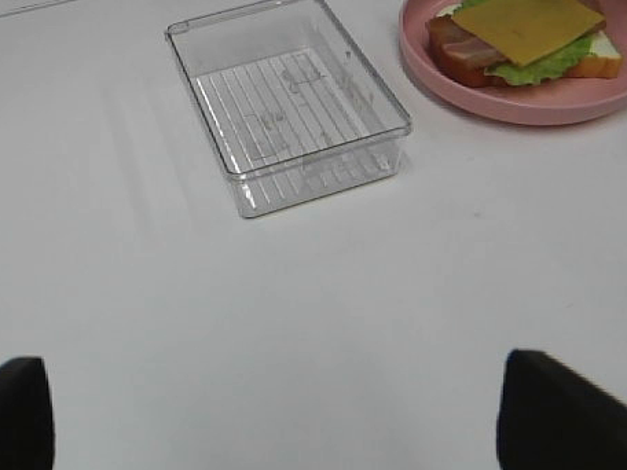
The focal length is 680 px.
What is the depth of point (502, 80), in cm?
53.7
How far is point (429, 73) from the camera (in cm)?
53.6
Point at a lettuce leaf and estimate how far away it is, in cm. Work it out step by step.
Location: (556, 63)
Endpoints: (503, 78), (588, 51)
Size in pixels = √((588 − 503)² + (78 − 51)²) = 89 px
True size ≈ 7.1 cm
Depth = focal length × true size ÷ size in pixels = 680 × 7.1 ÷ 89 = 54.2 cm
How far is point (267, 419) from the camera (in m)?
0.377
